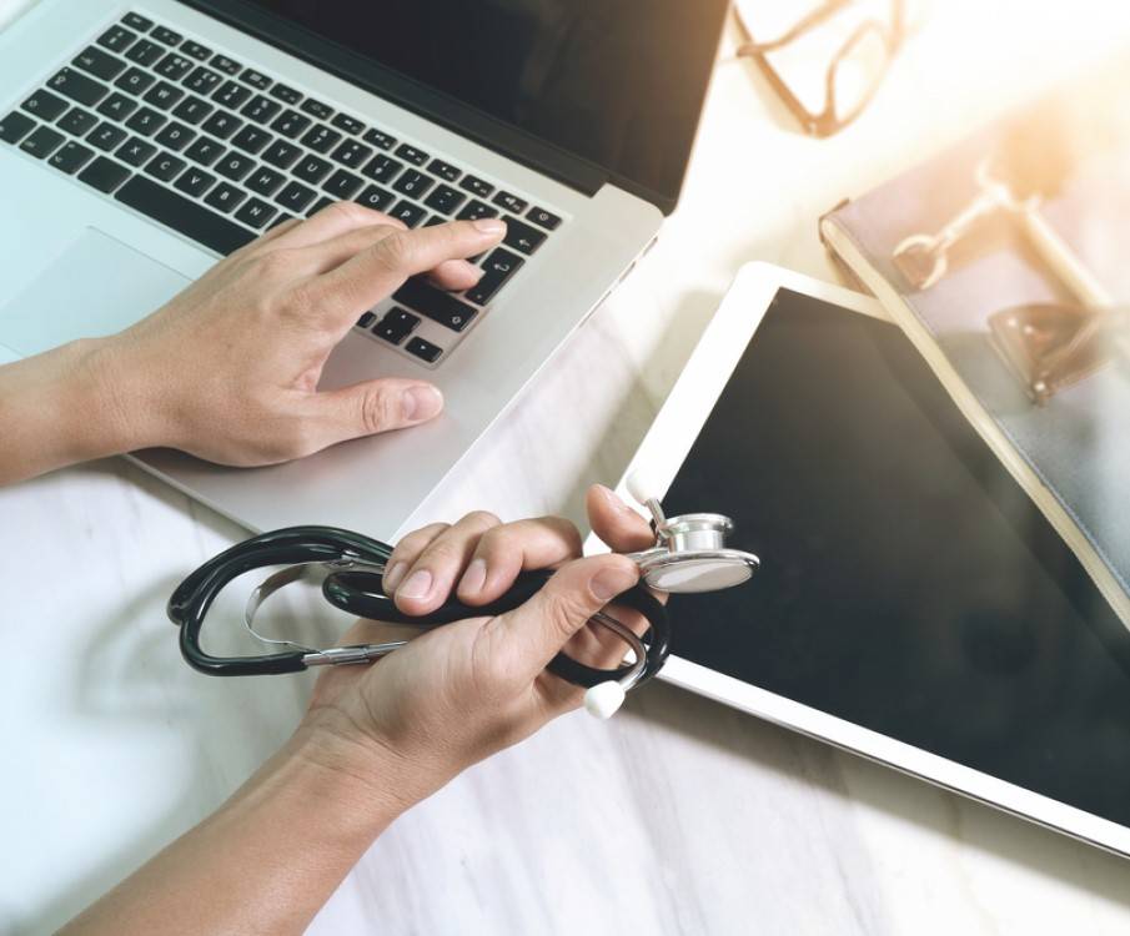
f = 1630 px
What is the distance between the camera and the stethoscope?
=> 63.9 cm
